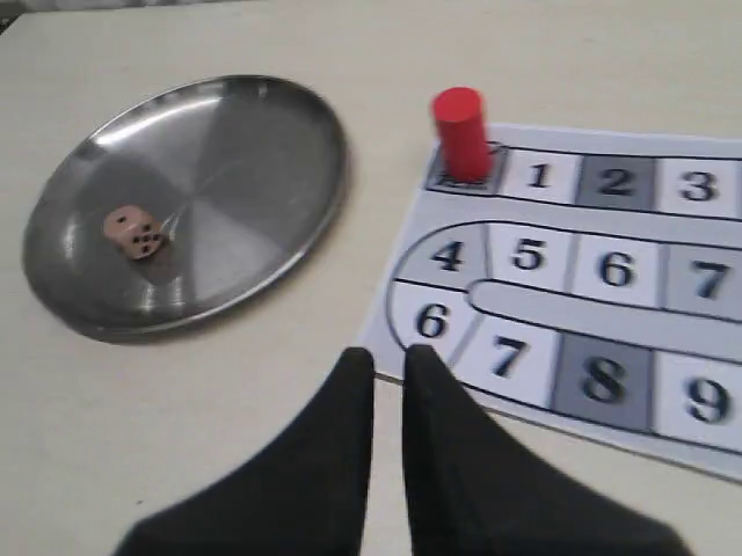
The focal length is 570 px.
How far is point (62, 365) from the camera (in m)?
0.38
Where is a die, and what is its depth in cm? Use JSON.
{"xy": [130, 226], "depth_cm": 40.4}
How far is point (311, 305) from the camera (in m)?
0.37
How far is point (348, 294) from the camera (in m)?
0.36
